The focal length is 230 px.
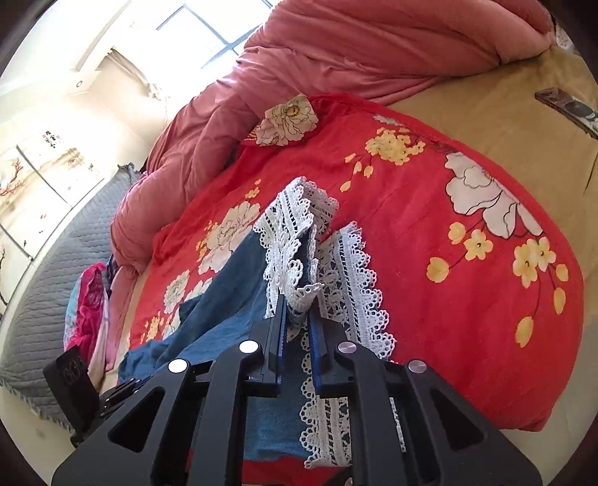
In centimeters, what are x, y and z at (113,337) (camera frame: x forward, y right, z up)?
(66.0, -75.2, -37.5)

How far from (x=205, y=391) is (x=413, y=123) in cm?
35.0

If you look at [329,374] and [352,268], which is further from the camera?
[352,268]

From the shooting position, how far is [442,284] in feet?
0.42

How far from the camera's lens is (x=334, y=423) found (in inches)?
4.30

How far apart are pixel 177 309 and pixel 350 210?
370 mm

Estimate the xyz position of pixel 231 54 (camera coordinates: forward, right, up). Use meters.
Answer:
(2.373, -0.960, 2.785)

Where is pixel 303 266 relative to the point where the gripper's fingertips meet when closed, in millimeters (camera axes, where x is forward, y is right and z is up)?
(-2, 3, 25)

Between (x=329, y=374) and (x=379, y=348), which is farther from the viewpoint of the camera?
(x=379, y=348)

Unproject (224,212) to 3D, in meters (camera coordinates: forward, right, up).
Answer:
(0.510, -0.169, 0.077)

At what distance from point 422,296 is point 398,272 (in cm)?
2.7

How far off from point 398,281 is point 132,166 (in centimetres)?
242.3

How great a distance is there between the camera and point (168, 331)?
1.199 feet

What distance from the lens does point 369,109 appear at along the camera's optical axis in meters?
0.35

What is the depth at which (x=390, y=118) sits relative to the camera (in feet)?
0.99

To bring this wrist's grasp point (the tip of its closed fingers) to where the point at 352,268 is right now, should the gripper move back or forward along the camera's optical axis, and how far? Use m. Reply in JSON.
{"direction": "forward", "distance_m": 0.052}

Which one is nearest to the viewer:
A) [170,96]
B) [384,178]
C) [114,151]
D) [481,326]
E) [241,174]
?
[481,326]

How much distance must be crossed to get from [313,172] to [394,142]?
0.14 m

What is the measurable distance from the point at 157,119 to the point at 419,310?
3274mm

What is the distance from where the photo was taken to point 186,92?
2128mm

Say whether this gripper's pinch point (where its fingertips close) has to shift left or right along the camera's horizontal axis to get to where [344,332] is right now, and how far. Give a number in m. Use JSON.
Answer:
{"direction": "right", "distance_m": 0.018}

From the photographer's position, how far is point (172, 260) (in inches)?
23.46

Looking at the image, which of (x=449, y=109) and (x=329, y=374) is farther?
(x=449, y=109)

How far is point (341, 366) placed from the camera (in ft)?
0.23

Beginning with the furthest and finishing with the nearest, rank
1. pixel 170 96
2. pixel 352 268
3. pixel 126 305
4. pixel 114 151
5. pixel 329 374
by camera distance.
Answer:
pixel 170 96
pixel 114 151
pixel 126 305
pixel 352 268
pixel 329 374

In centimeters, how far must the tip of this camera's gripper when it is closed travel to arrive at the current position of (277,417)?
8.8

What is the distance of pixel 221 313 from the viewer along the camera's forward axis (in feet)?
0.79
